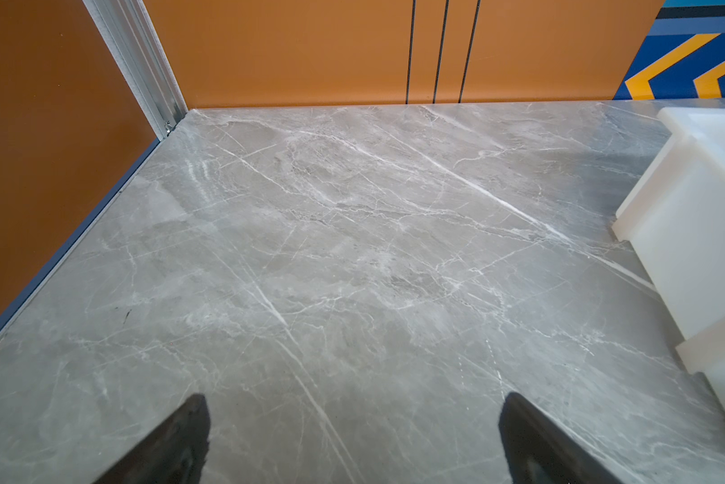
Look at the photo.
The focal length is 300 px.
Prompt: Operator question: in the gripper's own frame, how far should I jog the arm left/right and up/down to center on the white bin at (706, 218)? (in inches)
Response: 7.3 in to the right / 1.0 in up.

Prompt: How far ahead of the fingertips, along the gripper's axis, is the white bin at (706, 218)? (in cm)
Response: 8.3 cm.

